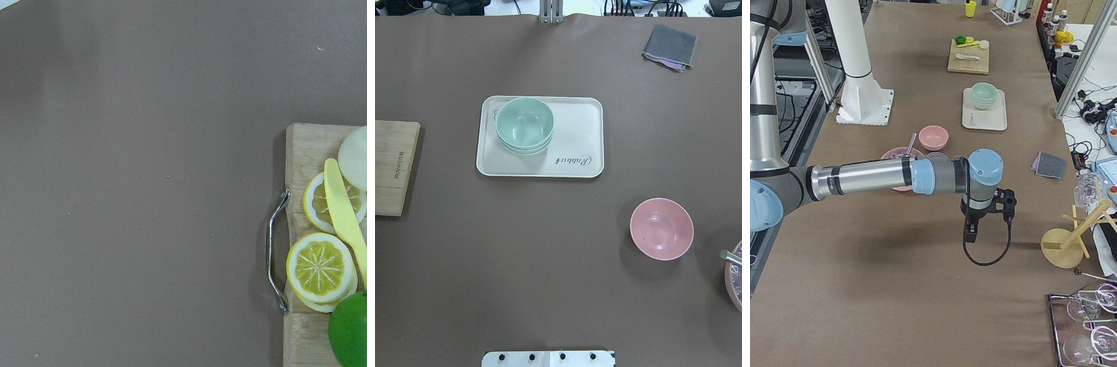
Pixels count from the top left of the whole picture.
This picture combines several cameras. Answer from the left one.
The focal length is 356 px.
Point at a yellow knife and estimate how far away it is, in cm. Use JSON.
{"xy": [346, 215], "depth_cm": 31.6}
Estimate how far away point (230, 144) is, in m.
0.344
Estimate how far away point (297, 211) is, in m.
0.324
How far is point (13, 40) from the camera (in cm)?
34.9
